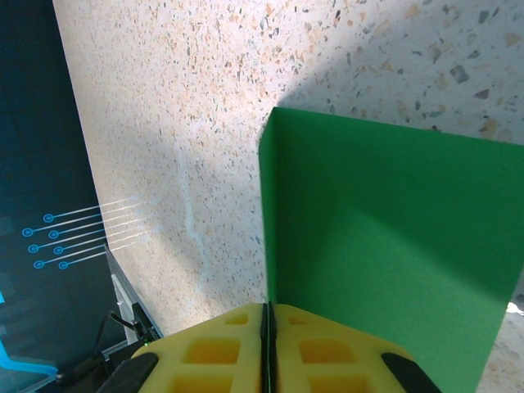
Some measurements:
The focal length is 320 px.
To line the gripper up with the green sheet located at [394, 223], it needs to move 4.1 centimetres right.
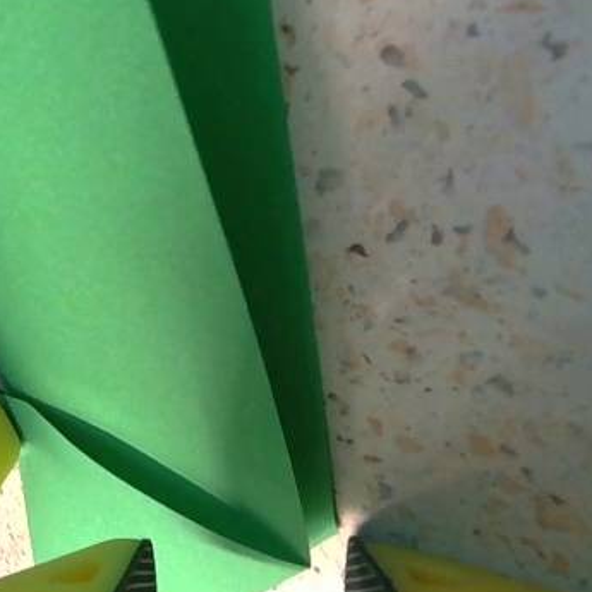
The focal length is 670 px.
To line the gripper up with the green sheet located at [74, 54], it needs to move 2.3 centimetres left.
